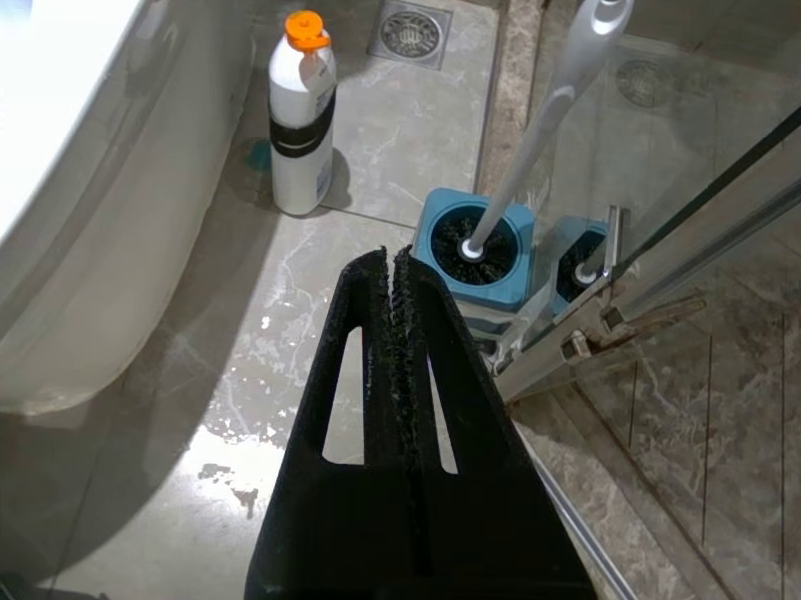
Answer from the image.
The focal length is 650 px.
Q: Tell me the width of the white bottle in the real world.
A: 2.2 in
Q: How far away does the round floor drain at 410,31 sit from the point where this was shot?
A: 32.5 in
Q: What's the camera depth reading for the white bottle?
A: 20.2 in
